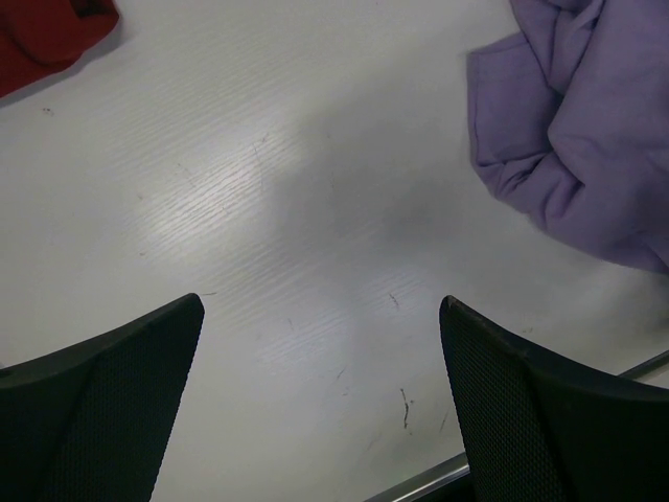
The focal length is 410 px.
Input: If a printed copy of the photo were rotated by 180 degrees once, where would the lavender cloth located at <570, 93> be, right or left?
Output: left
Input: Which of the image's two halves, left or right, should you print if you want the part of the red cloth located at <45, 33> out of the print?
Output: right
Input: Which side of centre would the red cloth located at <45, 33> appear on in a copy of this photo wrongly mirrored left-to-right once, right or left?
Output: right
